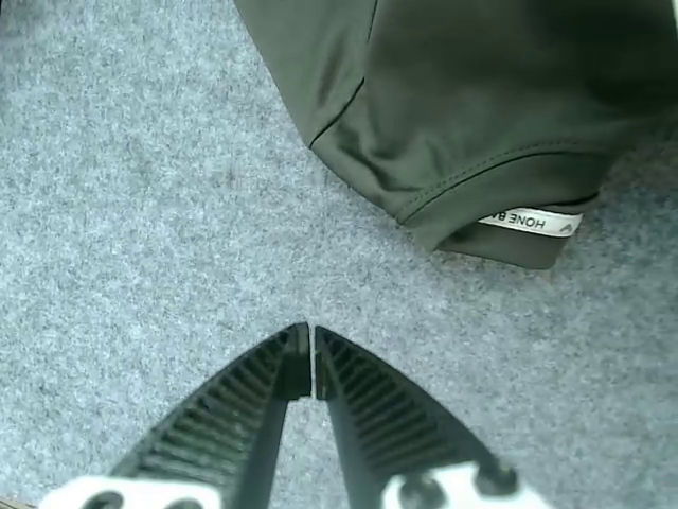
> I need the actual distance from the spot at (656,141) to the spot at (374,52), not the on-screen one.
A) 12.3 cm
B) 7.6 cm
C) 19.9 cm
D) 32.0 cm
A
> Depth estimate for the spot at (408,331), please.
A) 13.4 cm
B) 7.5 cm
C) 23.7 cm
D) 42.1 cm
C
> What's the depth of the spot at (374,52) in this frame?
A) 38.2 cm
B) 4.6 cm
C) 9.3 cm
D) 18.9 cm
D
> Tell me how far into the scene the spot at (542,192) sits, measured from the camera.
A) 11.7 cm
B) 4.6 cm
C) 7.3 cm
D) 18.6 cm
D
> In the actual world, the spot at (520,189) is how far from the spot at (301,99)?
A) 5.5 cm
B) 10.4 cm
B
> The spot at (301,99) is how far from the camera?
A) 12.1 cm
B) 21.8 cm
B
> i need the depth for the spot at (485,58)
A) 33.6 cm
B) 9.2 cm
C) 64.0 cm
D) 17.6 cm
D
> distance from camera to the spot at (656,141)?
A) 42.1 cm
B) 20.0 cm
B
